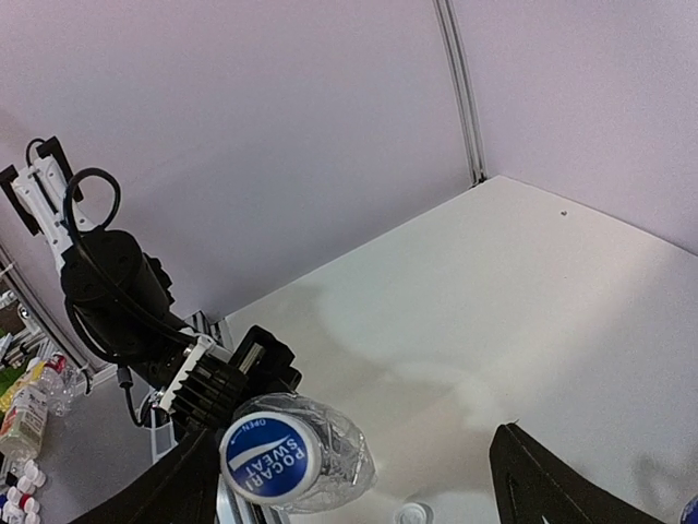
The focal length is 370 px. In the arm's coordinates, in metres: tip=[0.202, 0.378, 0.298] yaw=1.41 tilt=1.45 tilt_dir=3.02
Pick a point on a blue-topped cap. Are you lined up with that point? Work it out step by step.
Blue-topped cap: pixel (269, 459)
Going straight down, the gripper lands: below the image
Gap right in the image ≈ -0.025 m
Gap up in the image ≈ 0.000 m
Image right, in the arm's axes = (cos(yaw), sin(yaw)) = (cos(1.41), sin(1.41)) = (0.160, 0.987)
Image up, in the arm's axes = (-sin(yaw), cos(yaw)) = (-0.987, 0.160)
Move = gap right * image right + gap up * image up = -0.025 * (0.160, 0.987) + 0.000 * (-0.987, 0.160) = (-0.004, -0.025) m
New position = tip + move = (0.202, 0.378) + (-0.004, -0.025) = (0.198, 0.353) m
Length of the move = sqrt((-0.004)^2 + (-0.025)^2) = 0.025 m
Lined up (within 0.02 m)? 0.025 >= 0.02, so no
